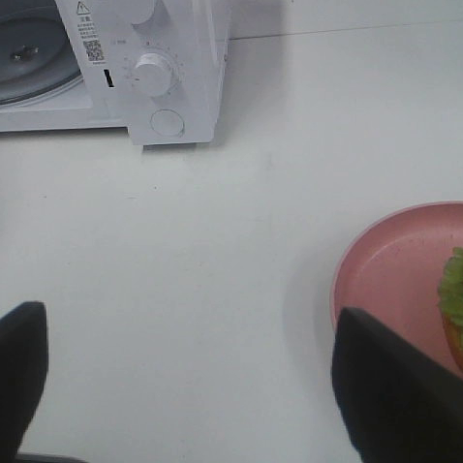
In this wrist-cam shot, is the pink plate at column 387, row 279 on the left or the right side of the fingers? From what I can see, right.
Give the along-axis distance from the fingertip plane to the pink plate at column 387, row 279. 9.2 in forward.
